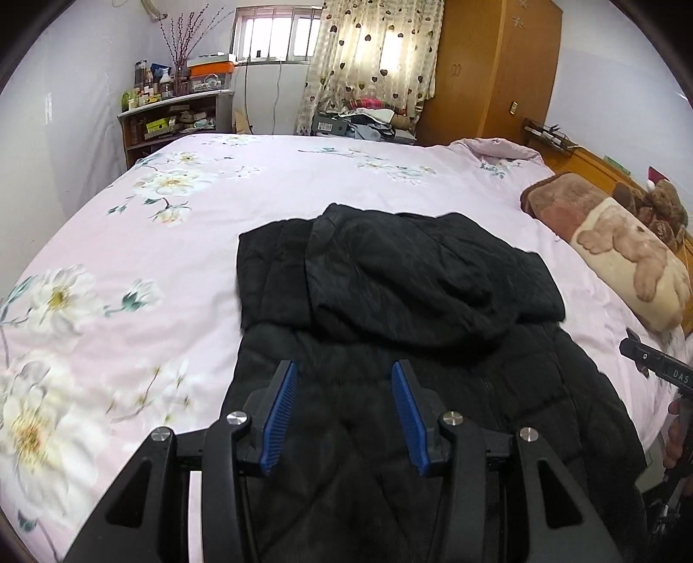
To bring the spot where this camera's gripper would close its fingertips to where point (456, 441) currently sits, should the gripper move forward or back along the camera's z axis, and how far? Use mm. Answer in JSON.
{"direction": "back", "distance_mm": 67}

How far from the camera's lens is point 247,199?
1.571 feet

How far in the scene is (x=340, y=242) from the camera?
281mm

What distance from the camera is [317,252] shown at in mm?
284

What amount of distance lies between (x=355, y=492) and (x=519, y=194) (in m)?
1.172

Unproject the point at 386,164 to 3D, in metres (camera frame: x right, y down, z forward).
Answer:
(0.150, -0.448, 0.808)

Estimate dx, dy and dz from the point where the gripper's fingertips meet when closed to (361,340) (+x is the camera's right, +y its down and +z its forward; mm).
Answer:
(18, 5, 119)

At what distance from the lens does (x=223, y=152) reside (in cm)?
69.9

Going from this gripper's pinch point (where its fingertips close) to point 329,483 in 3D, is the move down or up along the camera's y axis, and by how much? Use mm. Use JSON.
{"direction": "down", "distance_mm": 96}

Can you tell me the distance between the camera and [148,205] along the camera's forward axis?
39.8 centimetres

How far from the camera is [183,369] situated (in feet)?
0.731

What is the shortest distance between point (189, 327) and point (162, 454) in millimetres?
235

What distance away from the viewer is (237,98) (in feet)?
4.529

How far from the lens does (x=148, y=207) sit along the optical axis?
39.3 centimetres

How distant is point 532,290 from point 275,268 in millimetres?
367

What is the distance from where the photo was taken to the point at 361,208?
52.2cm

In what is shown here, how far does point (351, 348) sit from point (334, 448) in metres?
0.096

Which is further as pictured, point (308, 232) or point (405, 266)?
point (308, 232)

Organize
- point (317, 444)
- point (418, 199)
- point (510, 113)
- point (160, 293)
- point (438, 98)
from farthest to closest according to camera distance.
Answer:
point (438, 98), point (510, 113), point (418, 199), point (160, 293), point (317, 444)

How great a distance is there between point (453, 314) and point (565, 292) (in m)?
0.428

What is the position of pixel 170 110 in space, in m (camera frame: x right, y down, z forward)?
(-1.088, -1.192, 1.107)

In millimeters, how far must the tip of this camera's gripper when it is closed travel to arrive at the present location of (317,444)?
84

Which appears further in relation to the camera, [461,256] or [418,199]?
[418,199]

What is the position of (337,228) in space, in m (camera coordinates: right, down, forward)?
(-0.005, -0.078, 0.292)

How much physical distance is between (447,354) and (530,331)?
157 millimetres

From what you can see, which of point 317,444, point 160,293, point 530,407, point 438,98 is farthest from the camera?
point 438,98

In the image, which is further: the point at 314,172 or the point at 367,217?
the point at 314,172
